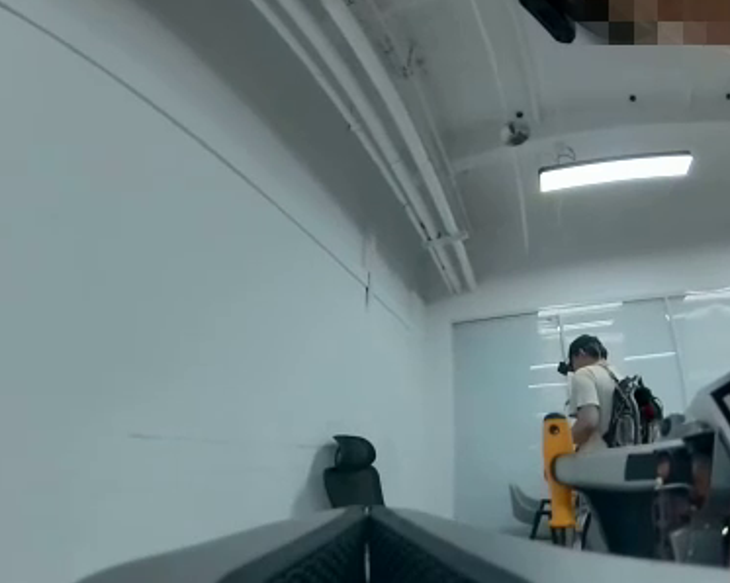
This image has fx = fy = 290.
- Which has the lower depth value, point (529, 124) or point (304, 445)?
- In this photo, of point (529, 124) and point (304, 445), the one closer to the camera is point (304, 445).
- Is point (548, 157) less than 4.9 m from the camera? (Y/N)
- Y
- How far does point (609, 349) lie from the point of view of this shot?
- The depth of point (609, 349) is 2.27 m.
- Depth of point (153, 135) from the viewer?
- From the viewpoint of this photo, point (153, 135) is 0.94 m away.
